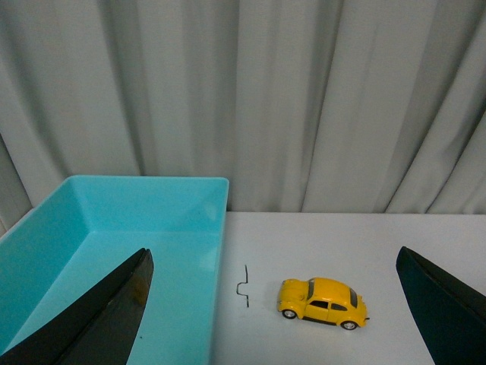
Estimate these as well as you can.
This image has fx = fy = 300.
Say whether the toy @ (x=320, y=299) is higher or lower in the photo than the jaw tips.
Lower
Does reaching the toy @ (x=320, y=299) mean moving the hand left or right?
Right
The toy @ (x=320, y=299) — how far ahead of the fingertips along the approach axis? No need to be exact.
Approximately 16 centimeters
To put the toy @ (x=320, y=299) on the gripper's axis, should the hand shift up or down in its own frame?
Down
